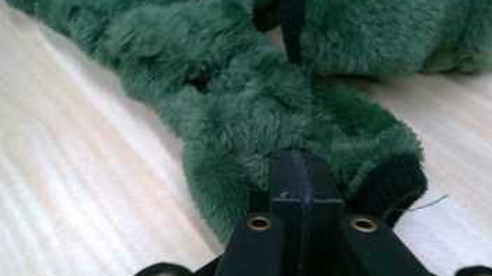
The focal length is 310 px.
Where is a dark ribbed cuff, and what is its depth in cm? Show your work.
Pixel: (394, 184)
Opposite edges: (371, 171), (408, 206)
Span in the image = √((408 - 371)² + (206 - 171)²) = 51 px
Actual span ≈ 1.3 cm
Distance from the camera = focal length · actual span / span in the image = 310 · 1.3 / 51 = 7.9 cm
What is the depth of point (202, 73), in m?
0.114
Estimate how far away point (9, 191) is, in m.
0.122
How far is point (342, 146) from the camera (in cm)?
9.5
